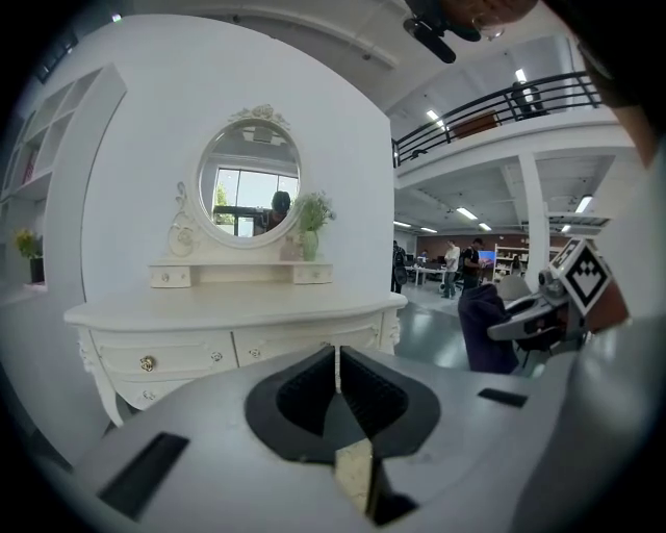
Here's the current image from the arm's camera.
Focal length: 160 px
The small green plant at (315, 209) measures 13.6 cm across.
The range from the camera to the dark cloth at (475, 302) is 17.2 cm.
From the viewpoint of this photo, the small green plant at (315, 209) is 63.7 cm away.
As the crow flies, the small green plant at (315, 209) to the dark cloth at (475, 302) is 61.4 cm.
